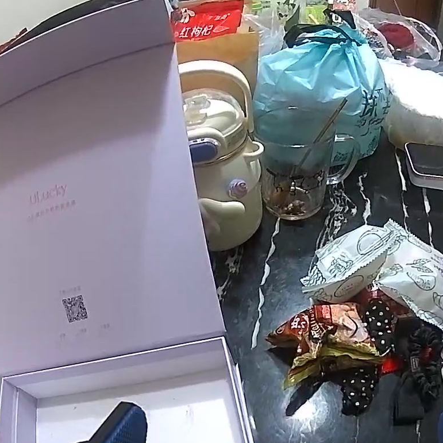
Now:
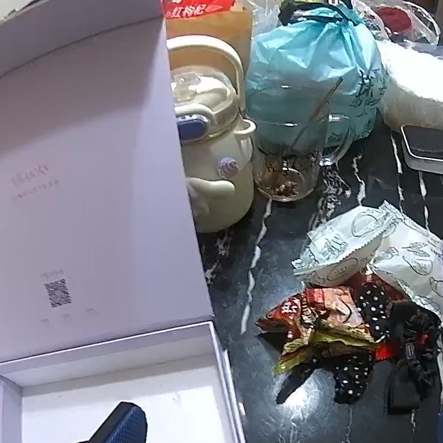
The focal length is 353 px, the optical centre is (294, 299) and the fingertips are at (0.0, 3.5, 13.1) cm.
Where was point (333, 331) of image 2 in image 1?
[340, 346]
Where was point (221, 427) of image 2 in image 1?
[232, 437]
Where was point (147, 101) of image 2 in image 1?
[161, 127]
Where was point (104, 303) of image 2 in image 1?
[119, 318]
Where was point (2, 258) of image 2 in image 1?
[19, 274]
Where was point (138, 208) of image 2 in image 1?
[153, 228]
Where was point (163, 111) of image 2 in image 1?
[176, 136]
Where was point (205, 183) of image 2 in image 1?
[217, 203]
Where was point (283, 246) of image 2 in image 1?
[291, 264]
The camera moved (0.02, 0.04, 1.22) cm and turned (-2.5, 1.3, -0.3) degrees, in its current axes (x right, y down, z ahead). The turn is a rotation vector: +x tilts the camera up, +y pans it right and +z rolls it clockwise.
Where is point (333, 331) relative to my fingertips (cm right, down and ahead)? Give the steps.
Same point in image 1: (340, 346)
Lens distortion: small
With the camera's turn undone = (340, 346) rotated by (2.5, -1.3, 0.3) degrees = (331, 331)
Parallax in x = 331 - 333 = -2 px, too small to triangulate
Estimated depth ≈ 27.0 cm
Right of the camera = (x - centre x) * depth / focal length = (333 - 294) * 27.0 / 353 = 3.0 cm
Down from the camera = (y - centre y) * depth / focal length = (331 - 299) * 27.0 / 353 = 2.4 cm
Offset = (right, down, depth) - fingertips = (3.0, 2.4, 27.0) - (0.0, 3.5, 13.1) = (3.0, -1.1, 13.9) cm
Between the fingers? no
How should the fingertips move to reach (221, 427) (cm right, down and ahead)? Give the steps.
Same point in image 1: (232, 437)
Lens distortion: too large to triangulate
Estimated depth ≈ 26.8 cm
Right of the camera ≈ -5.9 cm
Down from the camera ≈ 10.4 cm
Offset = (right, down, depth) - fingertips = (-5.9, 10.4, 26.8) - (0.0, 3.5, 13.1) = (-5.9, 6.9, 13.7) cm
Between the fingers? no
